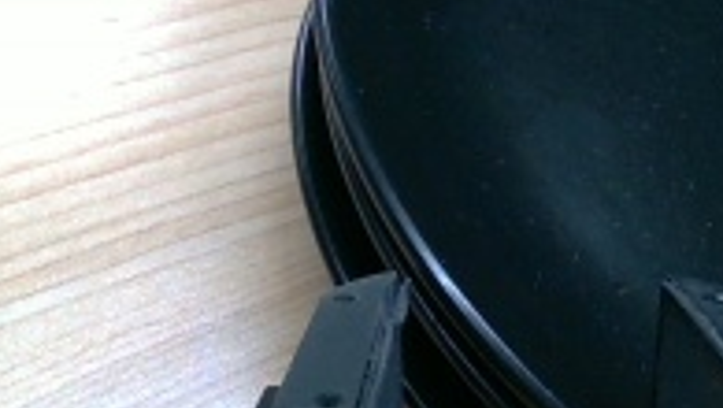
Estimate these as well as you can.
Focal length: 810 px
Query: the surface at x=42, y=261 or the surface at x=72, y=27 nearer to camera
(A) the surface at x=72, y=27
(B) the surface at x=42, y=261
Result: B
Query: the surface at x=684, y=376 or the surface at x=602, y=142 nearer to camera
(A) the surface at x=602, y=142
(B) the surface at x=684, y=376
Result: B
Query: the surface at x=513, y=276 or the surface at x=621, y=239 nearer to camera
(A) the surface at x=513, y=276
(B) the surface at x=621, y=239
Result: A
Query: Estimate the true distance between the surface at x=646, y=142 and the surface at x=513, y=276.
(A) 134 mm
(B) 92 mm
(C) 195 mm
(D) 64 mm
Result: D
